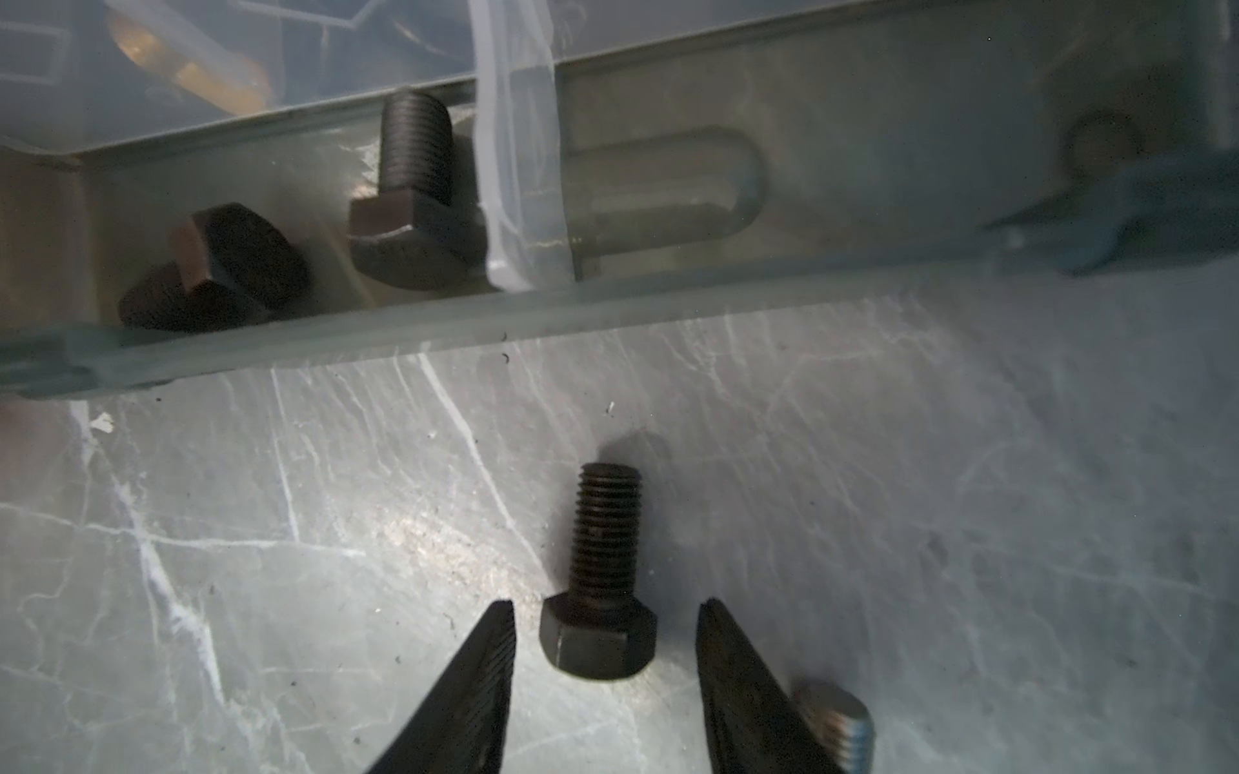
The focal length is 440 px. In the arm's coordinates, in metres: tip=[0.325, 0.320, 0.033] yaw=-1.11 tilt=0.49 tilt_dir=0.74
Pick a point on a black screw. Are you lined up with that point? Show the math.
Black screw: pixel (600, 627)
Spot straight below the gripper: (601, 623)
Gap right in the picture ≈ 0.001 m
Gap up in the picture ≈ 0.002 m
Picture right, in the arm's axes = (cos(yaw), sin(yaw)) = (cos(-1.11), sin(-1.11)) = (0.445, -0.896)
Picture up, in the arm's axes = (-sin(yaw), cos(yaw)) = (0.896, 0.445)
Move = gap right × picture right + gap up × picture up = 0.001 × (0.445, -0.896) + 0.002 × (0.896, 0.445) = (0.002, 0.000) m
Target = tip + move = (0.325, 0.320) + (0.002, 0.000) = (0.327, 0.320) m
Distance to move = √(0.002² + 0.000²) = 0.002 m
Lined up (within 0.02 m)? 0.002 < 0.02, so yes
